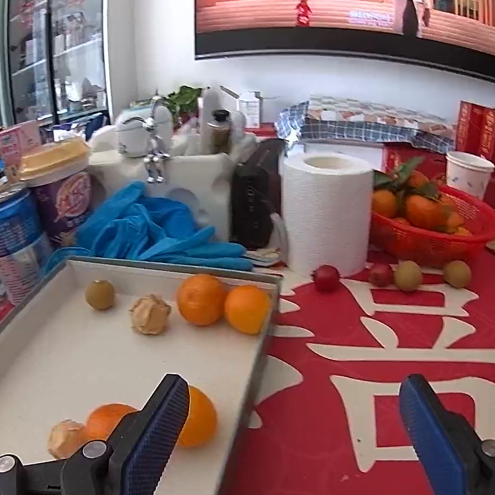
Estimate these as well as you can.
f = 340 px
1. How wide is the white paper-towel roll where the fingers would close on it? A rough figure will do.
7 cm
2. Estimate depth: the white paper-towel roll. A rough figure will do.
26 cm
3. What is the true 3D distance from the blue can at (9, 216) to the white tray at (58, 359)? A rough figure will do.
13 cm
